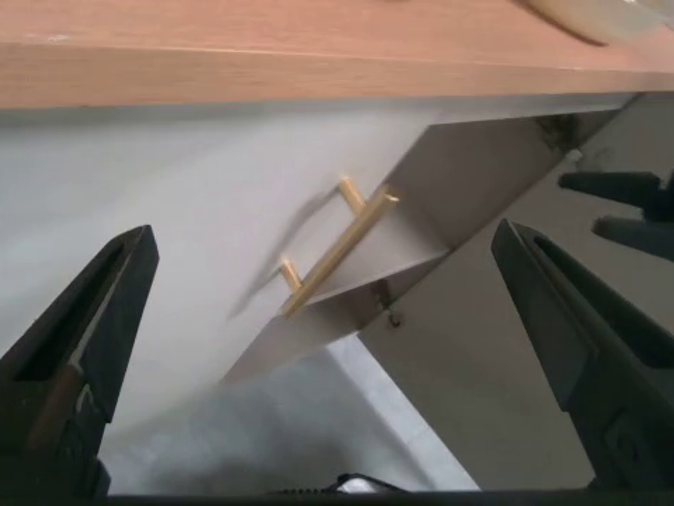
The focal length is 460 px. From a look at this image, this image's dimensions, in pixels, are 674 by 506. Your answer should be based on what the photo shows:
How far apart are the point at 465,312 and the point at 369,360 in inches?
11.09

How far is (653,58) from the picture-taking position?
39.9 cm

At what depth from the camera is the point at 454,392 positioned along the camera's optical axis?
2.841ft

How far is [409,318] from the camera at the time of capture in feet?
2.878

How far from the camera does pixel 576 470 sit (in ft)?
2.473

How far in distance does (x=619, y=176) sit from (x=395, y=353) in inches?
23.47

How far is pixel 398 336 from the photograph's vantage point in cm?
91.0

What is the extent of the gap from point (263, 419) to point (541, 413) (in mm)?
460

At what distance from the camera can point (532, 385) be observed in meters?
0.748

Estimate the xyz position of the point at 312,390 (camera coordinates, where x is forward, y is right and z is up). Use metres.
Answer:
(0.884, -0.048, -0.265)

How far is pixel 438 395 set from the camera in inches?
35.13

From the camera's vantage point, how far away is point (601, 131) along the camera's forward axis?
548 millimetres

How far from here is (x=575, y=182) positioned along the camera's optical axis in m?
0.422

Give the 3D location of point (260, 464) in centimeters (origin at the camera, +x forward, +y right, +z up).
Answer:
(76.0, -12.9, -35.7)

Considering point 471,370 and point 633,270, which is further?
point 471,370

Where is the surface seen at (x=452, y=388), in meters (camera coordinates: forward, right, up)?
(0.865, 0.212, -0.250)

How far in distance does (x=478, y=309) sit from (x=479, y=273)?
0.219ft

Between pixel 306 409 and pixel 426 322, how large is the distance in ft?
0.901

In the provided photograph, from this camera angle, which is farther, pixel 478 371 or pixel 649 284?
pixel 478 371

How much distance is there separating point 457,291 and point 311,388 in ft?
1.099
